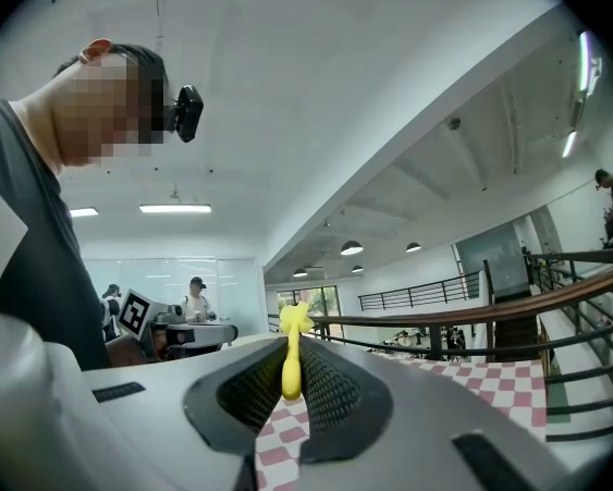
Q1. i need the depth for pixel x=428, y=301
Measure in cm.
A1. 467.2

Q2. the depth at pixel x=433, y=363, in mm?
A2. 612

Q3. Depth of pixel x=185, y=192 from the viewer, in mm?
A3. 2680

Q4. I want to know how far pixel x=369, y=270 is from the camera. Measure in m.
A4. 6.541

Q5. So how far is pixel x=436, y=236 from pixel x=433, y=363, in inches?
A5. 208.1

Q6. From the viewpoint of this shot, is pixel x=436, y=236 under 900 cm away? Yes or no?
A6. Yes

